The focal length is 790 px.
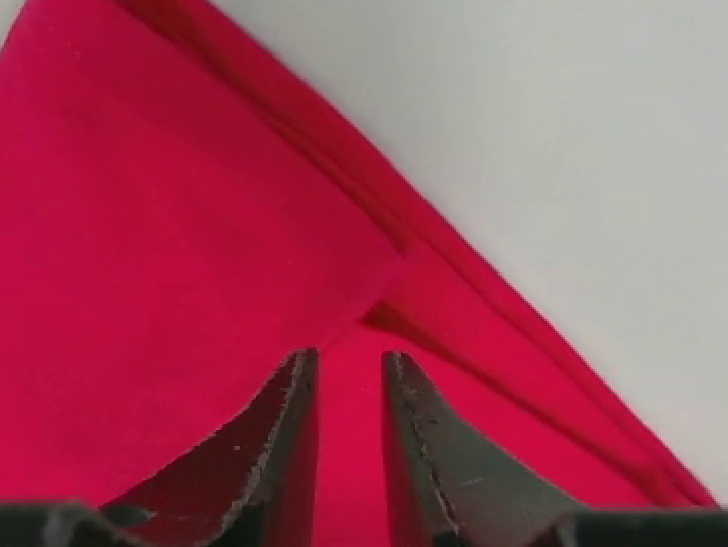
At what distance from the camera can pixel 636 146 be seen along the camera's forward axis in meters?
0.183

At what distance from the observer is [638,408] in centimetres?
21.4

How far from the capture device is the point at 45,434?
0.233 m

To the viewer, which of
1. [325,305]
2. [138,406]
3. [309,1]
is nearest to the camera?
[309,1]

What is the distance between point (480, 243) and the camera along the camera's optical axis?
0.198m

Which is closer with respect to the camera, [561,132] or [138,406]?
[561,132]

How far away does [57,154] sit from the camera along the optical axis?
0.635 feet

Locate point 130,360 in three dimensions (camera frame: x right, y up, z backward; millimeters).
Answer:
(-65, -24, -218)

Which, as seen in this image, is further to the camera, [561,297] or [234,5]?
[561,297]

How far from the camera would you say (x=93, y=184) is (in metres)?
0.196

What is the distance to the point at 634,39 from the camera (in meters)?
0.173

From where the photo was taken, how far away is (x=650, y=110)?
179 mm

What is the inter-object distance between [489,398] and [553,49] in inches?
3.58

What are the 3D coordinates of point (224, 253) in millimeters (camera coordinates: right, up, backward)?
(-35, 5, -200)

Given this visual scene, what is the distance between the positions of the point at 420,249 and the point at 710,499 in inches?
4.41

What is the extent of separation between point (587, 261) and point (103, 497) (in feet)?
0.530

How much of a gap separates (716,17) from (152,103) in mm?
128

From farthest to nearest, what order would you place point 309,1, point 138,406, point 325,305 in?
point 138,406 → point 325,305 → point 309,1

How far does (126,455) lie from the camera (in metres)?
0.234

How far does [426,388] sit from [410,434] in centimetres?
1.8

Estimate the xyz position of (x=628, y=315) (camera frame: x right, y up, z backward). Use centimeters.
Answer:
(6.7, -1.1, -20.2)
